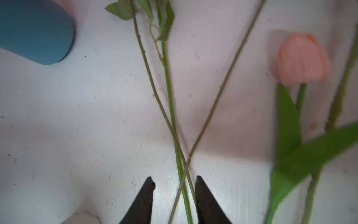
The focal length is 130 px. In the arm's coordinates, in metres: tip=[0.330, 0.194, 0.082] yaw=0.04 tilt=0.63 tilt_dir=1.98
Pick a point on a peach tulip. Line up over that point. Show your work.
Peach tulip: pixel (304, 58)
Going straight down, the gripper lands at: (187, 160)
Offset right in the image ≈ 0.112 m
Offset up in the image ≈ 0.099 m
Image right, in the arm's axes = (cos(yaw), sin(yaw)) = (cos(0.04), sin(0.04)) = (0.999, 0.040)
Image up, in the arm's axes = (-sin(yaw), cos(yaw)) = (-0.040, 0.999)
Move = offset right × image right + offset up × image up = 0.112 × (0.999, 0.040) + 0.099 × (-0.040, 0.999) = (0.108, 0.103) m
Goal = tip + move = (0.330, 0.194) + (0.108, 0.103) = (0.438, 0.297) m
Distance to move = √(0.108² + 0.103²) = 0.149 m
Lined up already (within 0.02 m)? 0.149 ≥ 0.02, so no
